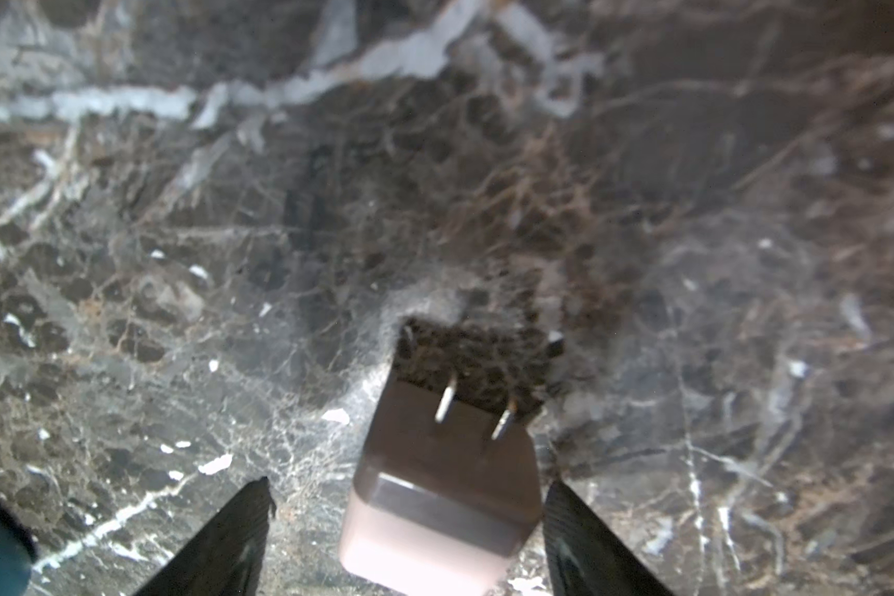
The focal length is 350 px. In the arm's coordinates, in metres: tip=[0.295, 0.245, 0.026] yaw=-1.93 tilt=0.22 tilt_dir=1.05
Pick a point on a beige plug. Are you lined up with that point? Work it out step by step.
Beige plug: pixel (442, 474)
Where the gripper would land: (405, 489)
Gap right in the picture ≈ 0.010 m
Gap up in the picture ≈ 0.020 m
Picture right, in the arm's axes = (cos(yaw), sin(yaw)) = (cos(-1.93), sin(-1.93)) = (-0.352, -0.936)
Picture up, in the arm's axes = (-sin(yaw), cos(yaw)) = (0.936, -0.352)
Move = gap right · picture right + gap up · picture up = 0.010 · (-0.352, -0.936) + 0.020 · (0.936, -0.352) = (0.015, -0.016) m
Target = tip + move = (0.295, 0.245) + (0.015, -0.016) = (0.310, 0.229) m
Distance to move = √(0.015² + (-0.016)²) = 0.022 m
Lined up (within 0.02 m)? 0.022 ≥ 0.02, so no
